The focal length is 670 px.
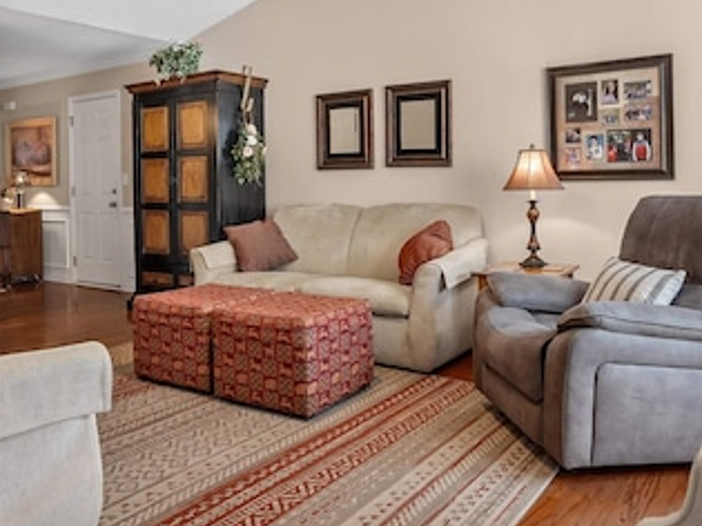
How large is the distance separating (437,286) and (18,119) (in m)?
5.99

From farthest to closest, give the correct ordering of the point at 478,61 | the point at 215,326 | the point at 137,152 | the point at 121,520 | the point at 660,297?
the point at 137,152, the point at 478,61, the point at 215,326, the point at 660,297, the point at 121,520

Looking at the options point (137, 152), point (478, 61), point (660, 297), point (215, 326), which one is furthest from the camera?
point (137, 152)

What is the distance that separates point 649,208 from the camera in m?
3.20

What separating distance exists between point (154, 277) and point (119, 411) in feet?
7.46

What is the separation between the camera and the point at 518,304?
3298mm

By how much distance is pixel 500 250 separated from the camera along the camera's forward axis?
442 cm

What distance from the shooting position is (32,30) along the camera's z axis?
16.6 ft

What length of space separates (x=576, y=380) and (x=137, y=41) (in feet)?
15.6

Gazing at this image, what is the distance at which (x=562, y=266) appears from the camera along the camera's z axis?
13.2ft

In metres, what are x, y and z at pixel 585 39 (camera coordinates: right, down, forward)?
(1.42, -1.37, 3.94)

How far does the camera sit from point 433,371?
3834 millimetres

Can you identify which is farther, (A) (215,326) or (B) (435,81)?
(B) (435,81)

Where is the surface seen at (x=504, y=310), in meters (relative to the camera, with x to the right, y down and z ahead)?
(0.72, 0.21, 3.22)

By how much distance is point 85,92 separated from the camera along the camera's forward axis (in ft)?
22.1

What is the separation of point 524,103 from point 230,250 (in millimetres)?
2206

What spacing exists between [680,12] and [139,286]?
4.39 meters

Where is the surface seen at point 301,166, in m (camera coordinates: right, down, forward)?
(-0.39, -0.79, 5.24)

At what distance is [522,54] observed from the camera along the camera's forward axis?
4.16 meters

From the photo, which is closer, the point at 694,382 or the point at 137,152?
the point at 694,382

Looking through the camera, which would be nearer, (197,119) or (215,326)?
(215,326)

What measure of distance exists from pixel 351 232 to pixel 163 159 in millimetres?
1699

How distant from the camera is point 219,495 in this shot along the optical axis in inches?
95.6
